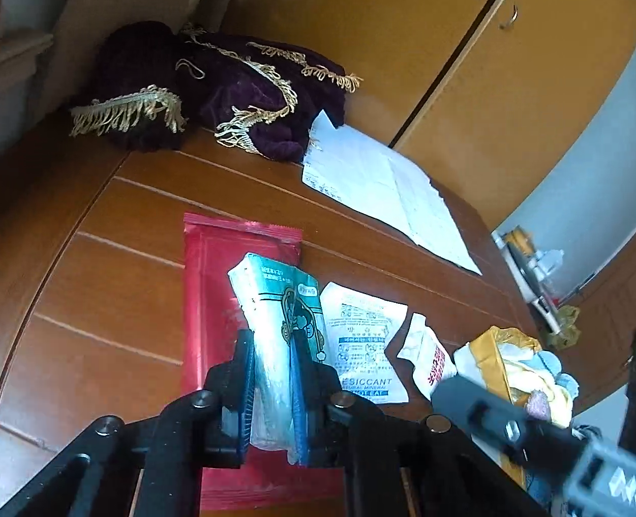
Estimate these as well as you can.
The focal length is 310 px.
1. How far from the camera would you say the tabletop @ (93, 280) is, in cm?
14.3 cm
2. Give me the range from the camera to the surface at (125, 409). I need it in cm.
11.4 cm
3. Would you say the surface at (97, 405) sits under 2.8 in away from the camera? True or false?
False
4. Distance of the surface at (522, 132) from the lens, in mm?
558 mm
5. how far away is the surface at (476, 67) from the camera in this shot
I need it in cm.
45.9 cm
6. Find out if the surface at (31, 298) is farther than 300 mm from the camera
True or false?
False
